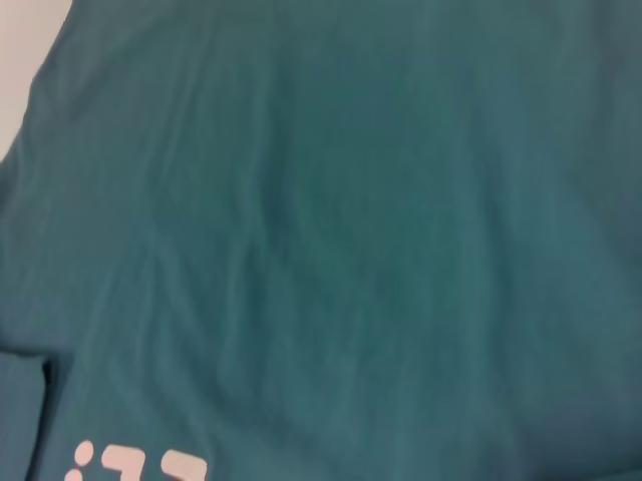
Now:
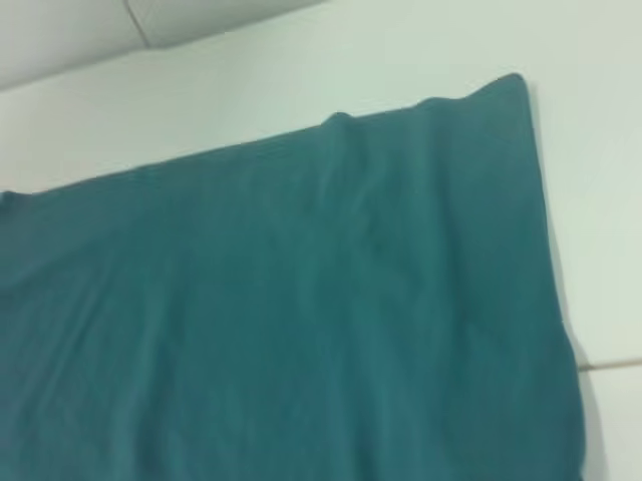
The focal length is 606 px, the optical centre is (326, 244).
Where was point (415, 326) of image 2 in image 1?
[548, 85]
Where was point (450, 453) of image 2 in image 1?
[584, 212]
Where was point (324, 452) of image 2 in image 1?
[448, 213]
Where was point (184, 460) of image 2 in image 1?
[309, 220]
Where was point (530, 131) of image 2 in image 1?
out of view
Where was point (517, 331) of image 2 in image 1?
out of view
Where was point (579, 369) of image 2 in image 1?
out of view
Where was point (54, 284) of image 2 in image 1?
[155, 53]
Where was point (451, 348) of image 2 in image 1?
[590, 107]
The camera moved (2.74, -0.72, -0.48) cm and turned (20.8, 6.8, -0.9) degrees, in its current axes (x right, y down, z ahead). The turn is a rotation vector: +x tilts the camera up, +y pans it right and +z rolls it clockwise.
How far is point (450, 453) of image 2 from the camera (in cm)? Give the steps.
In image 1: (584, 212)
Lens distortion: small
Corrected for the turn = (584, 212) rotated by (-20.8, -6.8, 0.9) degrees = (511, 439)
Shift in x = 511 - 450 = 61 px
Pixels from centre = 511 - 326 = 185 px
Depth = (focal length × move right - pixels from centre × move ahead) / shift = (606 × 2.74 - 185 × (-0.48)) / 61 = (1660.44 - (-88.8)) / 61 = 1749.24 / 61 = 28.7 cm
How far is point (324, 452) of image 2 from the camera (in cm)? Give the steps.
In image 1: (448, 213)
Lens distortion: small
Corrected for the turn = (448, 213) rotated by (-20.8, -6.8, 0.9) degrees = (377, 440)
Shift in x = 377 - 324 = 53 px
Pixels from centre = 377 - 326 = 51 px
Depth = (focal length × move right - pixels from centre × move ahead) / shift = (606 × 2.74 - 51 × (-0.48)) / 53 = (1660.44 - (-24.48)) / 53 = 1684.92 / 53 = 31.8 cm
